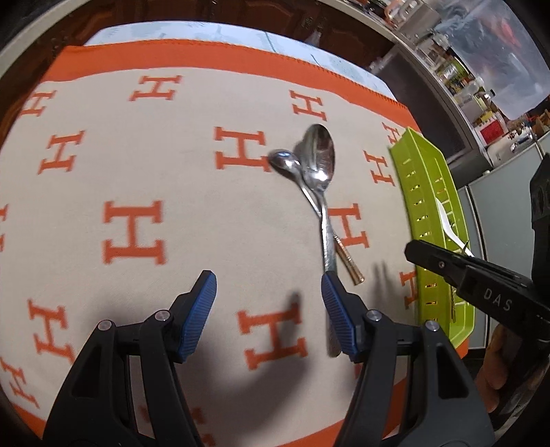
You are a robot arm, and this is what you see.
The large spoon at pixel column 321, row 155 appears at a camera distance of 17.7 cm.
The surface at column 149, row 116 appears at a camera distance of 15.8 cm.
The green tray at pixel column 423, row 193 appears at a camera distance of 21.0 cm.
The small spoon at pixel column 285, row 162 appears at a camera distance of 17.6 cm.
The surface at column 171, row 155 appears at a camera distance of 15.4 cm.
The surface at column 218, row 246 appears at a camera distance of 14.5 cm.
